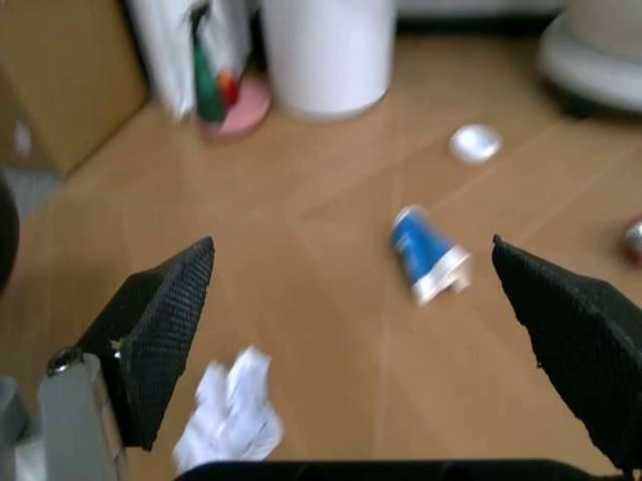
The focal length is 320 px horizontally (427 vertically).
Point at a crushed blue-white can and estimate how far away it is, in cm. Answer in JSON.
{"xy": [437, 265], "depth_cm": 47.4}
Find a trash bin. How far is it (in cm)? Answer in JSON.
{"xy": [328, 47], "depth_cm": 75.2}
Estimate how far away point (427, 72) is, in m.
0.952
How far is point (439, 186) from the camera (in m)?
0.652
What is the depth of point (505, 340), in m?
0.449
